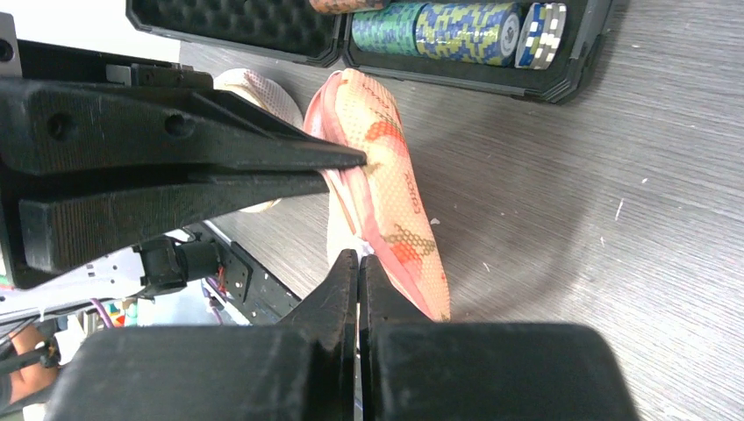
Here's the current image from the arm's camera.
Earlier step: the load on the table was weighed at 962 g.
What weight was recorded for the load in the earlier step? The recorded weight was 962 g.
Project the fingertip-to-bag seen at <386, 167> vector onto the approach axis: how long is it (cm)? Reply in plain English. The approach depth from the fingertips to the bag seen at <386, 167> is about 5 cm.
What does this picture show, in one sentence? Black robot grippers are at a soft peach-orange patterned item on a grey wood-grain table, with an open black case of poker chips nearby.
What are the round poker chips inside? An open black case
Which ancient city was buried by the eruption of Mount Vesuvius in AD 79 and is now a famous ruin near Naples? Pompeii
